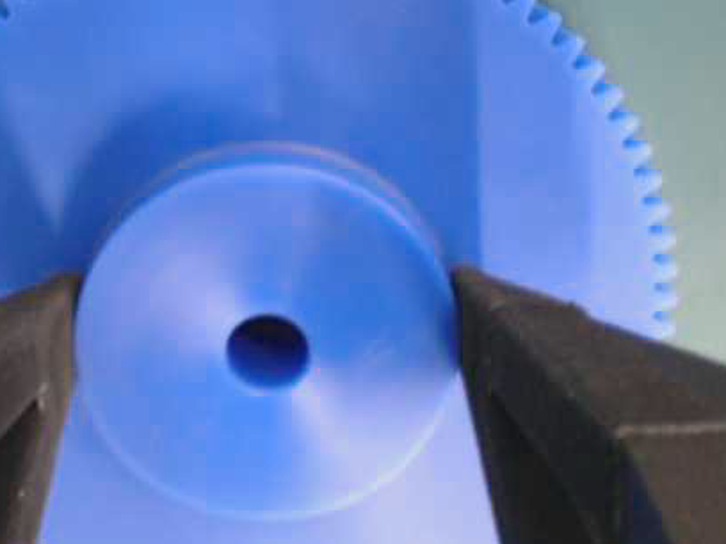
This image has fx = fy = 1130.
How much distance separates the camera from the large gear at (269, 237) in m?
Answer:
About 0.159 m from the camera.
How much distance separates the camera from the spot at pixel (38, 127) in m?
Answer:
About 0.160 m from the camera.
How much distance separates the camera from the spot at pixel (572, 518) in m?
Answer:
About 0.131 m from the camera.
